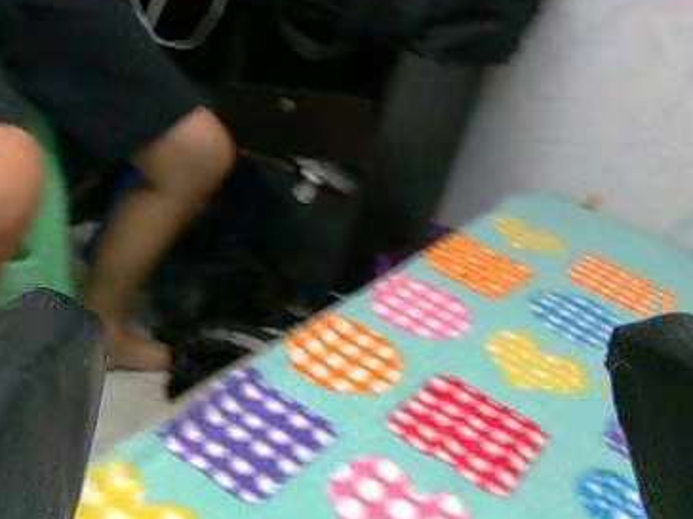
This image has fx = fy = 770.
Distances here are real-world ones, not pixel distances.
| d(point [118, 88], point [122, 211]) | 7.7 inches |
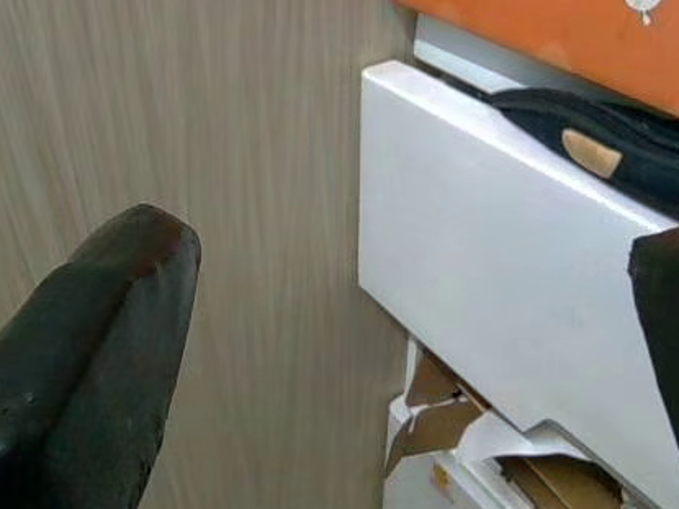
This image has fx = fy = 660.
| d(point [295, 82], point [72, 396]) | 11.9 inches |
